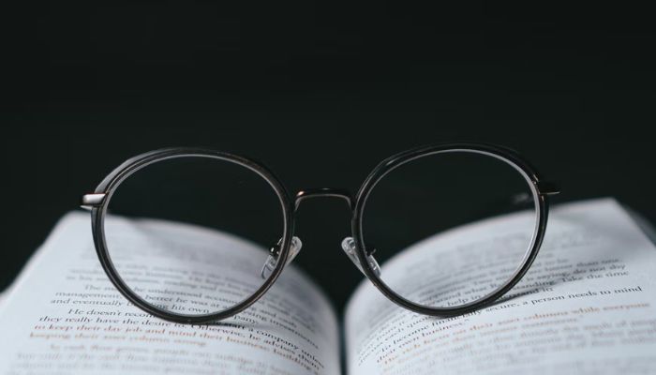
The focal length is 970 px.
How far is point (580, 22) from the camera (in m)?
0.326
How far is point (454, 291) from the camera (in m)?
0.272
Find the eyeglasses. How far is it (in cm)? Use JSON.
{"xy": [246, 211], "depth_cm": 29.7}
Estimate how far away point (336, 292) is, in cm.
31.9
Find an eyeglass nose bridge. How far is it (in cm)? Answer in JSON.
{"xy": [323, 195], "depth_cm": 26.6}
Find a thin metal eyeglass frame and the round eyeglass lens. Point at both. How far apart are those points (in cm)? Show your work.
Thin metal eyeglass frame: at (288, 221), depth ≈ 26.7 cm
Round eyeglass lens: at (192, 232), depth ≈ 29.9 cm
Offset in the image plane ≈ 3.1 cm
Depth offset = 29.9 - 26.7 = 3.2 cm
Total distance = √(offset in the image plane² + depth offset²) = √(3.1² + 3.2²) = 4.5 cm
